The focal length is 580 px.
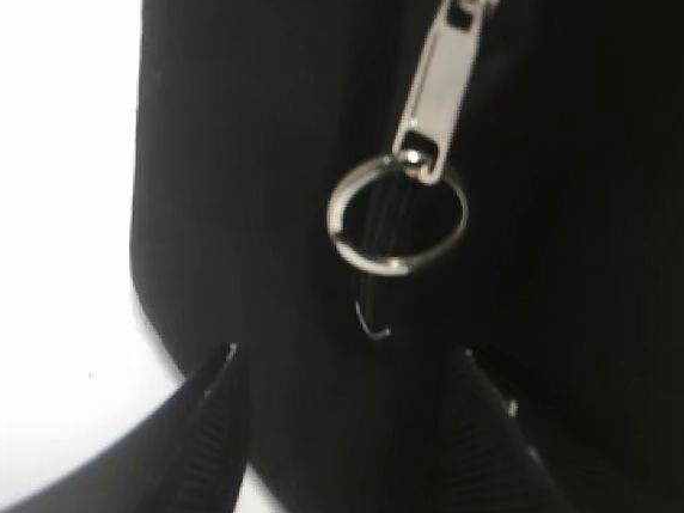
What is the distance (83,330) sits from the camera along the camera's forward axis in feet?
0.59

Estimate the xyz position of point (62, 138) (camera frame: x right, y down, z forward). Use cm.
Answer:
(-10.8, -4.6, 22.6)

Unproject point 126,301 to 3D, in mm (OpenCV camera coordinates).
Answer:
(-68, 14, 187)

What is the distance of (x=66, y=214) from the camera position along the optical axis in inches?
8.06

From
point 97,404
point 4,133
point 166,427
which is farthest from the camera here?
point 4,133

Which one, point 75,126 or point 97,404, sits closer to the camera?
point 97,404

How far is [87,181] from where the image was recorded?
0.709 ft

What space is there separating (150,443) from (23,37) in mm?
239

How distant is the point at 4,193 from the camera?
0.20 m

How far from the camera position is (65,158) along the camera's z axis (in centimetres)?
22.0

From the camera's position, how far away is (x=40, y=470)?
153 millimetres

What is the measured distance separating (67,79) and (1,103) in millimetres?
28

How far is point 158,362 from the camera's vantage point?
0.579 ft

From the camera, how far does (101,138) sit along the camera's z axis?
0.23 metres

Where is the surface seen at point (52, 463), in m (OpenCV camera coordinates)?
(-0.075, 0.053, 0.155)

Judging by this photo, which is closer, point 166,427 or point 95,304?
point 166,427

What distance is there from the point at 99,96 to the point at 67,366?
4.91 inches

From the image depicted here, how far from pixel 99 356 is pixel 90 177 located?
7.5 cm

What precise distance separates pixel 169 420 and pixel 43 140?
0.17 metres

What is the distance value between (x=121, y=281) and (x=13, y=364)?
0.125 ft

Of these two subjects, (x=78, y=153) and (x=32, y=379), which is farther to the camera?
(x=78, y=153)

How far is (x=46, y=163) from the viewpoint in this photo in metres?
0.22

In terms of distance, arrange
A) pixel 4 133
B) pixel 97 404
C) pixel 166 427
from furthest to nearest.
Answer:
pixel 4 133 > pixel 97 404 > pixel 166 427
